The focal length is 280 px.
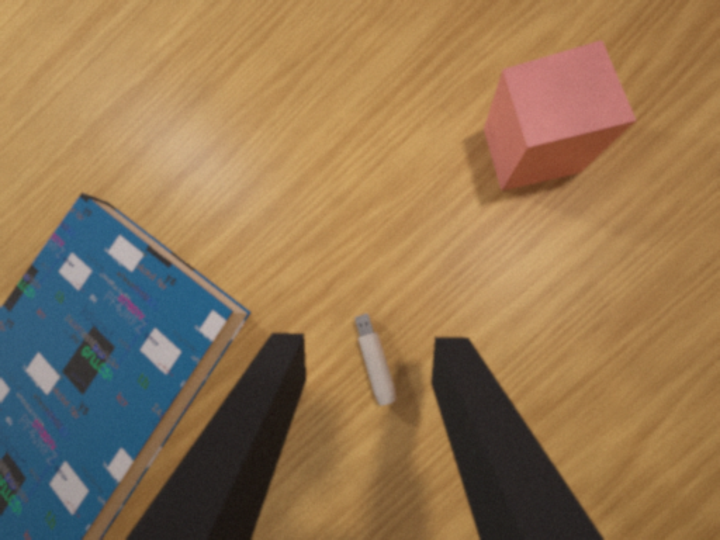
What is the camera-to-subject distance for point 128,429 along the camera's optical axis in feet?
0.568

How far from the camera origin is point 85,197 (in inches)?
8.53

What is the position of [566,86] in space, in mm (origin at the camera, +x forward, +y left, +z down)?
(133, -96, -86)

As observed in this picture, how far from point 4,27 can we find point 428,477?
60.4 centimetres

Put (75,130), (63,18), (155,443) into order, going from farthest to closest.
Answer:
(63,18) → (75,130) → (155,443)

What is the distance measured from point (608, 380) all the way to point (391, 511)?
133 mm

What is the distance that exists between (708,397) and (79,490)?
0.346 m

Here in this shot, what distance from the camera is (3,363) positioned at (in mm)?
203

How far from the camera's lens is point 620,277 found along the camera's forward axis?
15.3 centimetres

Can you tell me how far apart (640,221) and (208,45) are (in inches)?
13.56

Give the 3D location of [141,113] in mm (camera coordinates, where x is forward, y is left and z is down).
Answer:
(250, 192, -138)

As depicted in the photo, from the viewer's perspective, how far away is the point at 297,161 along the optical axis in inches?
8.19

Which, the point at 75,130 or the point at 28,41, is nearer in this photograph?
the point at 75,130

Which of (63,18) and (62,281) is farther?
(63,18)

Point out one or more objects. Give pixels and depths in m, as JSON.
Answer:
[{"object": "cube", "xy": [556, 116], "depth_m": 0.131}, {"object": "plug", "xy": [376, 360], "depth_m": 0.158}, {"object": "book", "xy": [99, 370], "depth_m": 0.185}]

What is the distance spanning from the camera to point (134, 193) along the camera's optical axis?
0.234 metres

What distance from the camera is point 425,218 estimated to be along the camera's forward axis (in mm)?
180

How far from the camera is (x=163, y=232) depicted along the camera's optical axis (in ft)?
0.724
